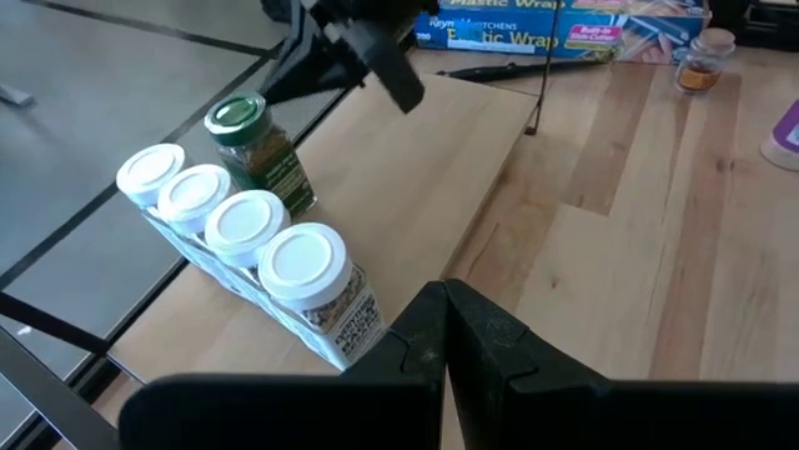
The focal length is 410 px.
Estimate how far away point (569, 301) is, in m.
0.327
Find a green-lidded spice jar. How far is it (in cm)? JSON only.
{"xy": [256, 149], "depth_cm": 29.2}
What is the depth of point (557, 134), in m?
0.442
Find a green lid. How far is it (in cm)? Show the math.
Position in the image: (237, 118)
Endpoints: (211, 134), (265, 106)
Apparent size = sqrt((265 - 211)^2 + (134 - 106)^2) = 61 px
Physical size ≈ 4.1 cm
Distance = focal length * physical size / apparent size = 410 * 4.1 / 61 = 27.6 cm
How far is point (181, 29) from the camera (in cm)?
256.1
